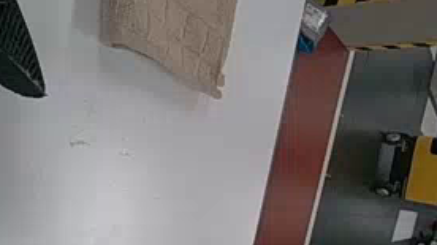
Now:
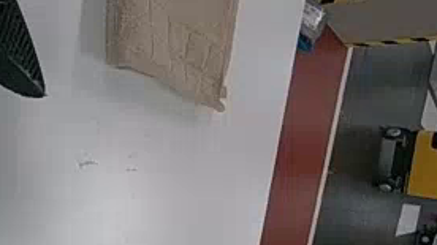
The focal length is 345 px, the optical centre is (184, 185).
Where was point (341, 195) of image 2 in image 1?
[338, 198]
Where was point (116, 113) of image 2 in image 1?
[110, 93]
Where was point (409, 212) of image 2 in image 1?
[405, 218]
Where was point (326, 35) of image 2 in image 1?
[329, 37]
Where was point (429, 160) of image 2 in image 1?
[428, 166]
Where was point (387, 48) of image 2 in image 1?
[388, 52]
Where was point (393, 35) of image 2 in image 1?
[395, 40]
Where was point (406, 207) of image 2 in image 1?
[402, 213]
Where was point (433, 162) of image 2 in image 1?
[431, 167]
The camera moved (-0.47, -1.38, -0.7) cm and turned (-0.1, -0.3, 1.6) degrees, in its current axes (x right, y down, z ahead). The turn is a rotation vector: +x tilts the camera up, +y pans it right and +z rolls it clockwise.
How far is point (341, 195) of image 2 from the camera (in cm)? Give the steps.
Match in image 1: (338, 198)
Lens distortion: small
Without the rotation = (338, 198) rotated by (0.1, 0.3, -1.6) degrees = (340, 193)
Parallax in y = 193 - 195 = -2 px, too small to triangulate
Depth by eye: about 325.7 cm
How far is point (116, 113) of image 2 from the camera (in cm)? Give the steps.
Match in image 1: (110, 93)
Lens distortion: small
Without the rotation = (110, 93) rotated by (0.1, 0.3, -1.6) degrees = (109, 95)
Parallax in y = 95 - 113 = -18 px
Pixels from centre = 95 - 185 = -90 px
Depth = (focal length * move down - pixels from centre * move ahead) / parallax = (345 * (-1.38) - (-90) * (-0.7)) / (-18) = (-476.1 - 63) / (-18) = -539.1 / (-18) = 30.0 cm
